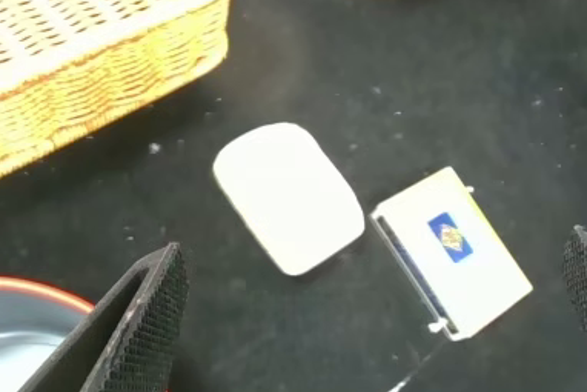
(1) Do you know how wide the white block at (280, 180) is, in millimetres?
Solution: 64 mm
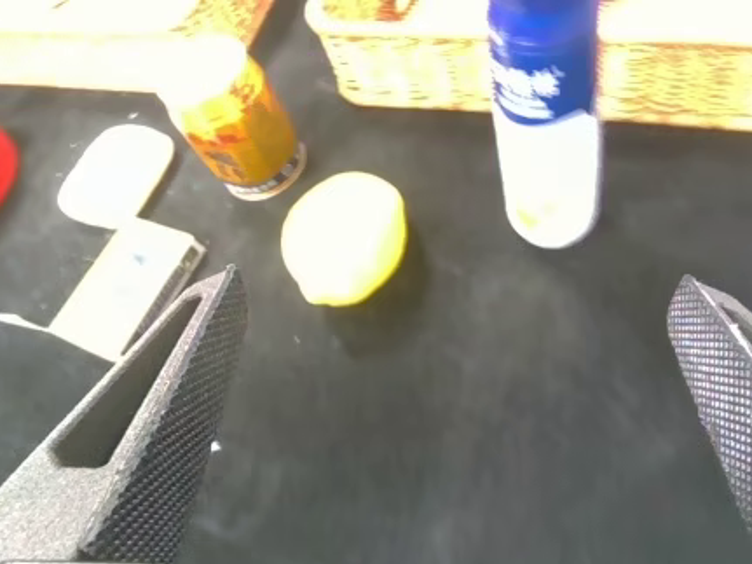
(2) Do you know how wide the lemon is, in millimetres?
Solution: 75 mm
